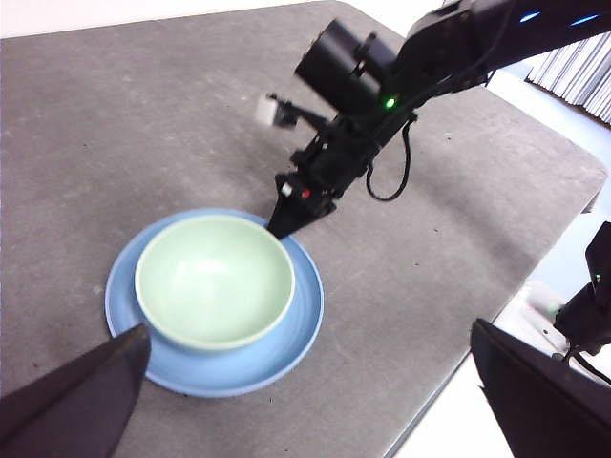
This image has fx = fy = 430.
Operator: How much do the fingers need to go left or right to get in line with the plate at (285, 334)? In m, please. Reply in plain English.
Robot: Approximately 0.027 meters to the left.
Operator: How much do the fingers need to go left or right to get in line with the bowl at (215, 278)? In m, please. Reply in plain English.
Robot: Approximately 0.100 meters to the left.
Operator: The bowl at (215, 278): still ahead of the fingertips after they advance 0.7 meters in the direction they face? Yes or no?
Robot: no
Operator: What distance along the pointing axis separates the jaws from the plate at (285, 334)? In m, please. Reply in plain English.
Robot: Around 0.253 meters to go.
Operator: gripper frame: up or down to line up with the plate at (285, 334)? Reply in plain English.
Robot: Shift down.
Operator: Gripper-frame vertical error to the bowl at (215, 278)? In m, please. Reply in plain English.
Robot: You'd move 0.128 meters down.
